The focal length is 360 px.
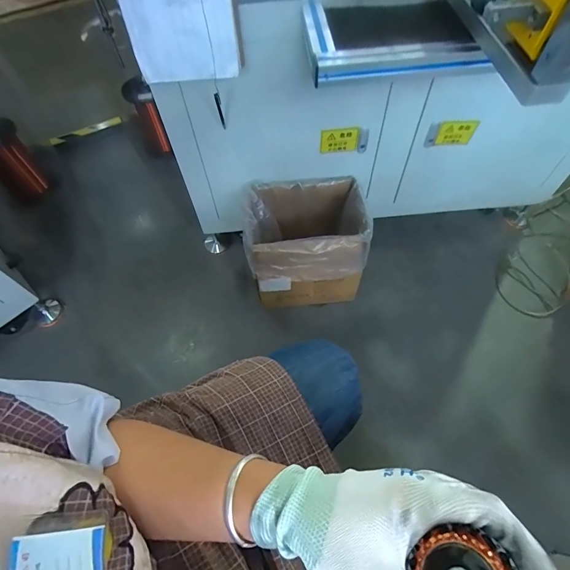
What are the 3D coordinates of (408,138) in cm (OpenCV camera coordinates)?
(35.6, -42.1, 103.0)

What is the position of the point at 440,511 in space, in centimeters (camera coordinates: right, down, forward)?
(8.3, 12.2, 19.2)

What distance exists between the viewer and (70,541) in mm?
194

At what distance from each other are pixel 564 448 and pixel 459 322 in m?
0.45

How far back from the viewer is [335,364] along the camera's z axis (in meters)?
0.49

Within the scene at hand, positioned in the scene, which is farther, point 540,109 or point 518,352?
point 518,352

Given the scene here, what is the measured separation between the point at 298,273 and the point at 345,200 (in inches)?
11.92

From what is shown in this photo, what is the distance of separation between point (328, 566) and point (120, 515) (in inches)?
5.25

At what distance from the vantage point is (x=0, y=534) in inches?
6.59

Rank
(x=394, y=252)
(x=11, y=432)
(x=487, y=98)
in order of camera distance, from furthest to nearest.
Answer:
(x=394, y=252) > (x=487, y=98) > (x=11, y=432)

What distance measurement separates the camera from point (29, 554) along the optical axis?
0.17 m

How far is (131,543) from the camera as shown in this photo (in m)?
0.23

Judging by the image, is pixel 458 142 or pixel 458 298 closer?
pixel 458 142

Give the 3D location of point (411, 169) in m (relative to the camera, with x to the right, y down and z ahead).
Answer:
(0.399, -0.365, 1.129)

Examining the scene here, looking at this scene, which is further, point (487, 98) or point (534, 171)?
point (534, 171)

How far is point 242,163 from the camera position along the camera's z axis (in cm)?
110.0

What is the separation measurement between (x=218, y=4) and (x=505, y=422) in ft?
4.30

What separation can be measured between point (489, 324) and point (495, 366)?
139 mm

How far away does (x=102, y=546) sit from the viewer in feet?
0.68

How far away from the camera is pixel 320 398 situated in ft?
1.54

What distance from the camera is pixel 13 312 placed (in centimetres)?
112.9

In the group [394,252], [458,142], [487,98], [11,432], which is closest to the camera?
[11,432]

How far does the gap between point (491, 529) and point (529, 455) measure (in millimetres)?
1110
